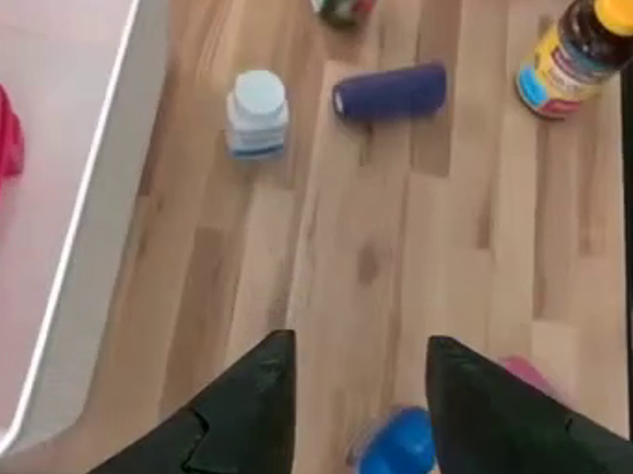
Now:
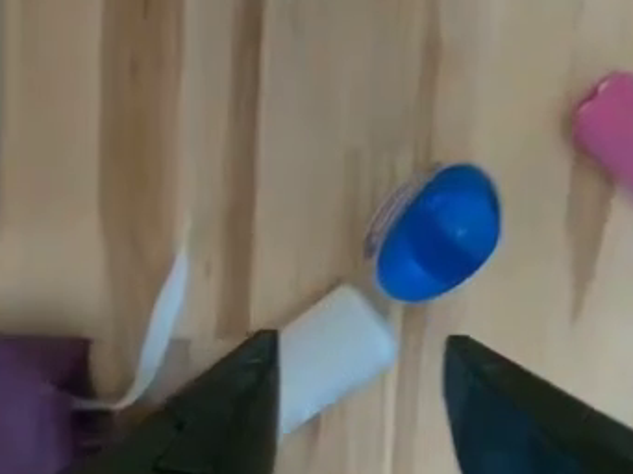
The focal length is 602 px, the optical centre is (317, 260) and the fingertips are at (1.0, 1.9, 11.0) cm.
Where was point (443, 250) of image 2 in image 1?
[405, 460]
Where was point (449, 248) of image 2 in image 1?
[409, 459]
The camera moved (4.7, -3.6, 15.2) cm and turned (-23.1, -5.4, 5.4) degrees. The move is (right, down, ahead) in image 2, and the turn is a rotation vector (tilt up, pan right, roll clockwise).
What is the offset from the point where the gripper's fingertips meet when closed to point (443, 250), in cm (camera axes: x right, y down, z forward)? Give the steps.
Same point in image 1: (405, 460)
Lens distortion: small
With the camera's turn undone = (405, 460) rotated by (23.1, 5.4, -5.4) degrees = (466, 200)
Parallax in y = 200 − 250 = -50 px
Pixels from centre = 200 − 260 = -60 px
Depth = (focal length × move down − pixels from centre × move ahead) / parallax = (602 × (-3.6) − (-60) × 15.2) / (-50) = (-2167.2 − (-912)) / (-50) = -1255.2 / (-50) = 25.1 cm
Right of the camera = (x − centre x) × depth / focal length = (443 − 317) × 25.1 / 602 = 5.3 cm
Down from the camera = (y − centre y) × depth / focal length = (250 − 260) × 25.1 / 602 = -0.4 cm
From the fingertips = (right, down, depth) − fingertips = (5.3, -0.4, 25.1) − (1.0, 1.9, 11.0) = (4.3, -2.3, 14.1) cm
Would the fingertips close on that exact spot? no
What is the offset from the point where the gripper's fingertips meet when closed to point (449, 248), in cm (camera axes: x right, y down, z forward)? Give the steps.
Same point in image 1: (409, 459)
Lens distortion: small
With the camera's turn undone = (409, 459) rotated by (23.1, 5.4, -5.4) degrees = (470, 199)
Parallax in y = 199 − 248 = -49 px
Pixels from centre = 199 − 260 = -61 px
Depth = (focal length × move down − pixels from centre × move ahead) / parallax = (602 × (-3.6) − (-61) × 15.2) / (-49) = (-2167.2 − (-927.2)) / (-49) = -1240 / (-49) = 25.3 cm
Right of the camera = (x − centre x) × depth / focal length = (449 − 317) × 25.3 / 602 = 5.5 cm
Down from the camera = (y − centre y) × depth / focal length = (248 − 260) × 25.3 / 602 = -0.5 cm
From the fingertips = (right, down, depth) − fingertips = (5.5, -0.5, 25.3) − (1.0, 1.9, 11.0) = (4.5, -2.4, 14.3) cm
Would the fingertips close on that exact spot? no
